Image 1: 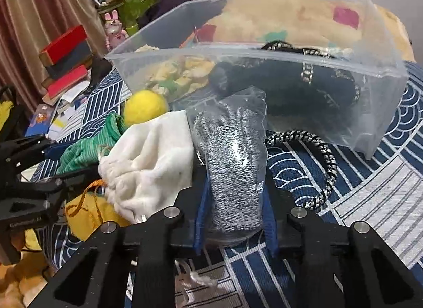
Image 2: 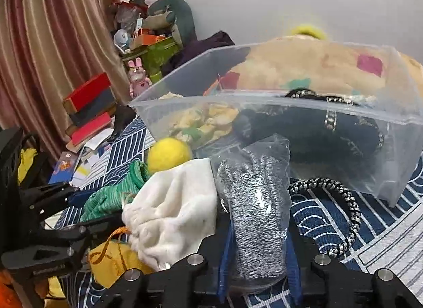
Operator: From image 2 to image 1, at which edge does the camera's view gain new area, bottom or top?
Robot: bottom
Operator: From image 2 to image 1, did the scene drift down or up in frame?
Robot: up
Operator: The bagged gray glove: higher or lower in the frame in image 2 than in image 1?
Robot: lower
